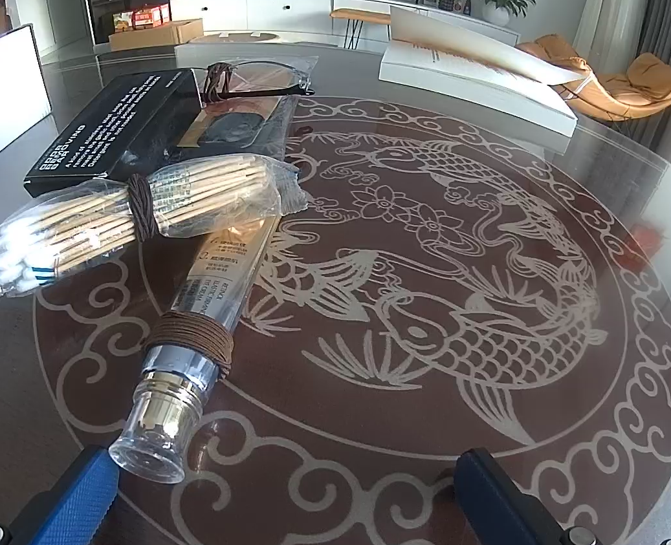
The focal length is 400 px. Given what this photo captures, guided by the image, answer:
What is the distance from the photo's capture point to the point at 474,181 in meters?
0.230

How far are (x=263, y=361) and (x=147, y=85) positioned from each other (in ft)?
0.569

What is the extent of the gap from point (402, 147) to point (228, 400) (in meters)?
0.197

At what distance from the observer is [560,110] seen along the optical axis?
1.077 ft

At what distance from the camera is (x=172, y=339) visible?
0.344ft

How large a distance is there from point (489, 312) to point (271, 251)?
0.094 m

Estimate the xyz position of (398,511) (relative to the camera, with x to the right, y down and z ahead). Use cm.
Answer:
(2.0, 6.7, 9.7)

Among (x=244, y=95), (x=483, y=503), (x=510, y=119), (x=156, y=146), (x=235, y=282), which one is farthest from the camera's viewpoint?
(x=510, y=119)

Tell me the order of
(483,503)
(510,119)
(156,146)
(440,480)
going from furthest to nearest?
(510,119) > (156,146) > (440,480) > (483,503)

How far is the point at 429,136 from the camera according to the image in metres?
0.268

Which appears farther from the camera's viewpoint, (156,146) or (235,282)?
(156,146)

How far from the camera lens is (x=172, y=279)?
15.0 centimetres

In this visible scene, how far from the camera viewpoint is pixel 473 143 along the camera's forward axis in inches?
10.78

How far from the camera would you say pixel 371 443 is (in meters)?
0.112

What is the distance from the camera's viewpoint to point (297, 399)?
0.393ft

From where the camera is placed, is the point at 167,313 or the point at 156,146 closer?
the point at 167,313

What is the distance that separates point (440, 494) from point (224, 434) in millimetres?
68

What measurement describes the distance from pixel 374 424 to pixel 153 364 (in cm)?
6.9

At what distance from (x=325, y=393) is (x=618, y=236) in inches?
9.06

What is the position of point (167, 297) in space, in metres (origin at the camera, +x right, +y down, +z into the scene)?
(-0.065, 0.008, 0.144)

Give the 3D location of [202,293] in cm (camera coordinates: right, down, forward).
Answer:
(-4.3, 0.6, 12.3)

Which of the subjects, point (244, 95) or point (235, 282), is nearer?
point (235, 282)

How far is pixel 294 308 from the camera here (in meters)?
0.146
